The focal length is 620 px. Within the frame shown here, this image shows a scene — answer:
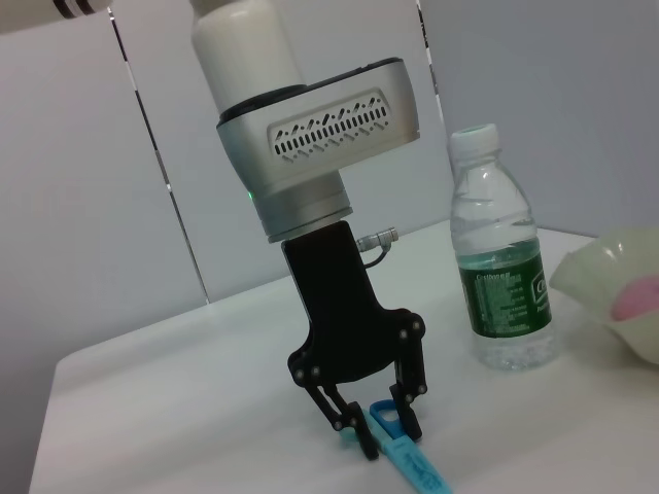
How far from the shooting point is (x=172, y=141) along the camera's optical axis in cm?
80.4

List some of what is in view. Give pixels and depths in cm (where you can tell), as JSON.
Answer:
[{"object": "bottle", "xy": [499, 267], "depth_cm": 43.8}, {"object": "handle ring", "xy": [385, 415]}]

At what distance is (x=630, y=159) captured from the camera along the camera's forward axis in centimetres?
61.3

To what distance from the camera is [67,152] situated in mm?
767

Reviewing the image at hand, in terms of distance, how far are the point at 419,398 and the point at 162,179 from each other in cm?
49.4

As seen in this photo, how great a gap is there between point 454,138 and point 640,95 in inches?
9.79

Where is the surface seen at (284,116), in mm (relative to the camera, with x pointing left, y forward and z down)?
(27, 330, -70)

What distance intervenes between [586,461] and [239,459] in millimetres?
229

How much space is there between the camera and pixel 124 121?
78.2cm

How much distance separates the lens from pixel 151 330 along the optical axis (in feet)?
2.569

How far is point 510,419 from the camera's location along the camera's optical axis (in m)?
0.404

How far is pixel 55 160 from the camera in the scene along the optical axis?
0.765m

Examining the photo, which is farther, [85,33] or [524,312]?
[85,33]

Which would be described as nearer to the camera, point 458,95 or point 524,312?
point 524,312

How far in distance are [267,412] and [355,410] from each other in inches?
4.92

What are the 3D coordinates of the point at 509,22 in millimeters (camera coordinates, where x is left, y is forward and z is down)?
(-195, 711, -256)

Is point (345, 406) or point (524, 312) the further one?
point (524, 312)

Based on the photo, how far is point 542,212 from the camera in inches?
30.31
